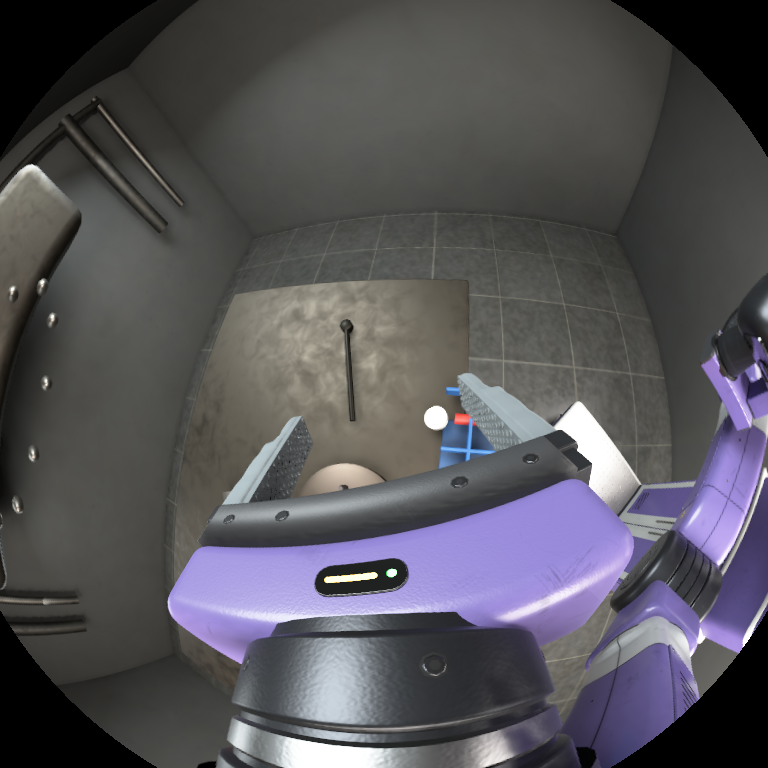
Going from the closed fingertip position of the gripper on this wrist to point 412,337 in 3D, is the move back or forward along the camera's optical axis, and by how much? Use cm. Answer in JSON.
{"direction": "forward", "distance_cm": 51.2}

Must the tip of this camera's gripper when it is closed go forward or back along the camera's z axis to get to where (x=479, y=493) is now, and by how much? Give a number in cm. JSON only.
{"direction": "back", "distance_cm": 12.7}

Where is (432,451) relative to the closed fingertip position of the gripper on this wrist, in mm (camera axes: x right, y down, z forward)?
(111, 134, 406)

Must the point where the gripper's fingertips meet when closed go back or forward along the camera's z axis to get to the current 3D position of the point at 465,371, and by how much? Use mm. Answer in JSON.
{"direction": "forward", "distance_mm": 451}

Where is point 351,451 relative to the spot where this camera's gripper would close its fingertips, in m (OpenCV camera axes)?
(-0.077, 0.144, 0.447)

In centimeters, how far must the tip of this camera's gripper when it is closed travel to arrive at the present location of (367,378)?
50.4

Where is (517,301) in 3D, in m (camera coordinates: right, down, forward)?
(0.847, -0.523, 1.506)

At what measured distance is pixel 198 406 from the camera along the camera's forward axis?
2.617 feet

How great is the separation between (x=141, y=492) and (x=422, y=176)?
330.1cm

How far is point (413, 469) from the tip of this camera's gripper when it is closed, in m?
0.44

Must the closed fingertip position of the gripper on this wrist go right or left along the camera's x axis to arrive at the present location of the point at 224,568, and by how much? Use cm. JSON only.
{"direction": "left", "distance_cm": 3.8}

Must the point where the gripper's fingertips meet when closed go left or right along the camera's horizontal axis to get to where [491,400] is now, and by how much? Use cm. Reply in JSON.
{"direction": "right", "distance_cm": 5.5}

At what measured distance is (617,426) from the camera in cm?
111.8

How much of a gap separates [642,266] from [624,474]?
1.60 meters

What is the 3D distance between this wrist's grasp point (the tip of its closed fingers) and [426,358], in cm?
50.3

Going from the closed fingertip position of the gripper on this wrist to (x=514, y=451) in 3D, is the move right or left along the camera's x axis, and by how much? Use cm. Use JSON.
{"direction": "right", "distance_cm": 3.8}

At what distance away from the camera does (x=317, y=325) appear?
0.78 metres

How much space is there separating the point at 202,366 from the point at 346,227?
5.725ft

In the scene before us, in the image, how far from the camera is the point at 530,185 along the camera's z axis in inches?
57.19

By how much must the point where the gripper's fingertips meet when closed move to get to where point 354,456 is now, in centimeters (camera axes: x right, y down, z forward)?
(-7.0, 15.5, 44.1)
